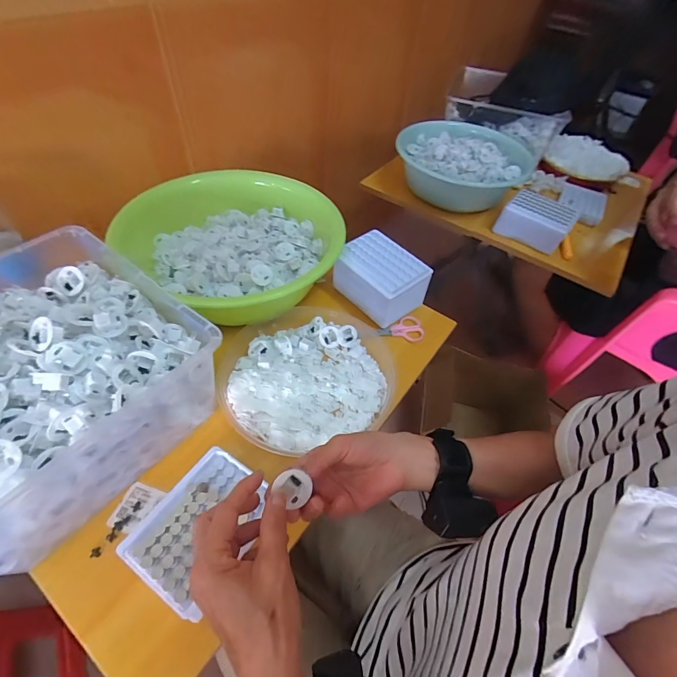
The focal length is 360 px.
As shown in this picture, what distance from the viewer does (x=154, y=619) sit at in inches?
13.34

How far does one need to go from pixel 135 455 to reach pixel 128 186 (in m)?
0.546

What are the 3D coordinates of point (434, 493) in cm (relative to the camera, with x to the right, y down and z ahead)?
(9.2, 14.8, 33.6)

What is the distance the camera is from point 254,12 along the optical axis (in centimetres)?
65.4

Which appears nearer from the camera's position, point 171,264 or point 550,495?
point 550,495

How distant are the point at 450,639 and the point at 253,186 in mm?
684

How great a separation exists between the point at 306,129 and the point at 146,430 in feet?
3.471

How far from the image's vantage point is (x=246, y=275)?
21.46 inches

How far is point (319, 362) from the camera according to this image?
52.4 cm

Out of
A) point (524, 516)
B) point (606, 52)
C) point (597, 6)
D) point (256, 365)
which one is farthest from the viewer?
point (606, 52)

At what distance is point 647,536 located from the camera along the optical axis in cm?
14.8

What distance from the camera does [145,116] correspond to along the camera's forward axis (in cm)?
62.7

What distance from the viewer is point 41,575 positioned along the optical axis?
13.84 inches

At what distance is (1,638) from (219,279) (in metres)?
0.629

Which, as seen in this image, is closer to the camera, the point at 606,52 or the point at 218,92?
the point at 218,92

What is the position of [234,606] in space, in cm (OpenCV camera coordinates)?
(-6.4, 16.4, 21.5)

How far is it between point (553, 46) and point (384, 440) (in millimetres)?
1366

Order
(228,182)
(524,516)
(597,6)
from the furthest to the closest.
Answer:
(597,6) > (228,182) > (524,516)

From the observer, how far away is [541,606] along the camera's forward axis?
0.191 m

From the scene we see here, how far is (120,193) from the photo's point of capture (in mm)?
680

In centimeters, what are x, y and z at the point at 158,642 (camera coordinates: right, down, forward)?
(-16.7, 28.3, 32.8)

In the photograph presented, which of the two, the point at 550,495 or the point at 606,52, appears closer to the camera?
the point at 550,495

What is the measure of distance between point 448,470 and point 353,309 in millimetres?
319
